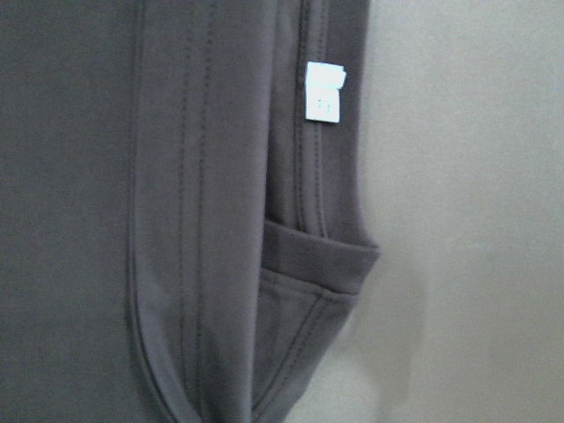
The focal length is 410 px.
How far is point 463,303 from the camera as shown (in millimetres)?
161

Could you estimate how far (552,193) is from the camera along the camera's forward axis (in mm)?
163

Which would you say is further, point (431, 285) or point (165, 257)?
point (431, 285)

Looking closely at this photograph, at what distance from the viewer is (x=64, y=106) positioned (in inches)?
4.95

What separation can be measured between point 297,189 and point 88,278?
0.07 metres

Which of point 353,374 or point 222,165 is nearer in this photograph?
point 222,165

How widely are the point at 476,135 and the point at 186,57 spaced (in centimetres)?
10.8

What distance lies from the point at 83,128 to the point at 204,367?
0.09m

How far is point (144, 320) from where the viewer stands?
0.14m

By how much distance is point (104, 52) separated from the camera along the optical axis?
0.12m

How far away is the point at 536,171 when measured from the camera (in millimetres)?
160

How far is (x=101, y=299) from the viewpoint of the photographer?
13.5 centimetres

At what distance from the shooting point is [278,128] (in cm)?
13.7

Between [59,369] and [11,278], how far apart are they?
0.03m

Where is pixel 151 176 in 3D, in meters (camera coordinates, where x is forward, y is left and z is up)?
(0.132, 0.043, 0.011)

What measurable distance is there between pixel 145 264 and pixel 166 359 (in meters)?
0.03

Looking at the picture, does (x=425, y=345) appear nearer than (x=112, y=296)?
No

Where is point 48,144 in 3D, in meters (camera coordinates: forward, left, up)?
(0.126, 0.073, 0.021)

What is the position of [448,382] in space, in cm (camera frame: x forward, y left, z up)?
(16.4, -6.7, -6.9)

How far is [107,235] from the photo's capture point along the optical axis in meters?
0.13
